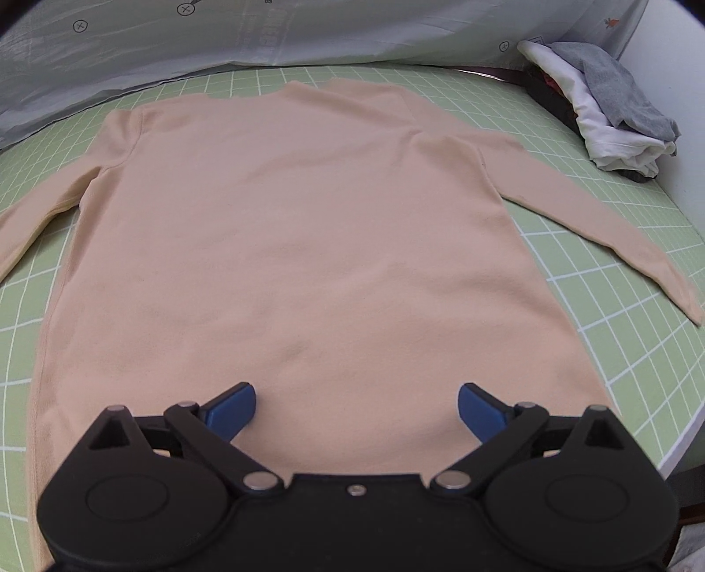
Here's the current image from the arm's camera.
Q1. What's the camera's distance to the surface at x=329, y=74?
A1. 403 mm

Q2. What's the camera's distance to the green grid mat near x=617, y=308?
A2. 224 mm

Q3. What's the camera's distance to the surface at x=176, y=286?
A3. 177 mm

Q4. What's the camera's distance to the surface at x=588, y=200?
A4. 310 mm

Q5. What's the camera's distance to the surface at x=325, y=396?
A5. 155 mm

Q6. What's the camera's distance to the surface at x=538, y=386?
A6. 173 mm

